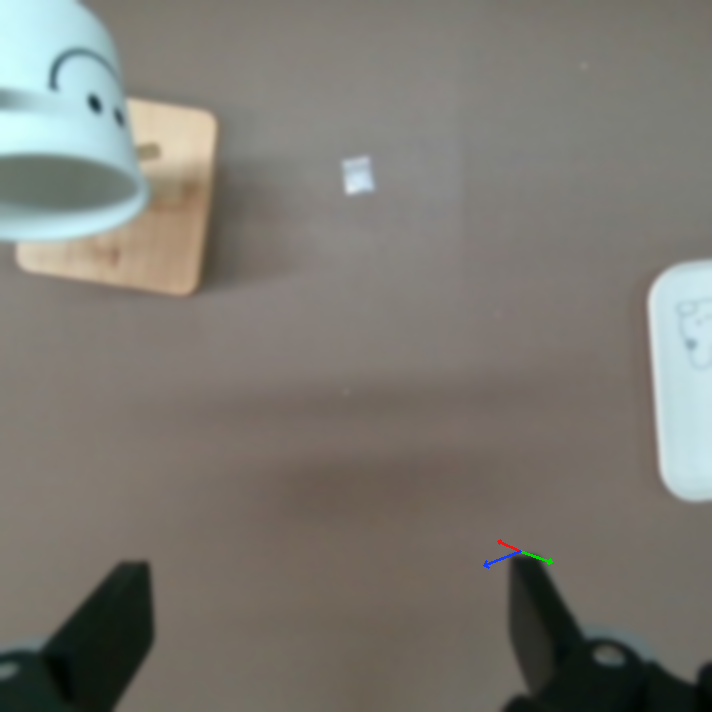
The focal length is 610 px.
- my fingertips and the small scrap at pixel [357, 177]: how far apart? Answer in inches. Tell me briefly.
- Close to 16.6 in.
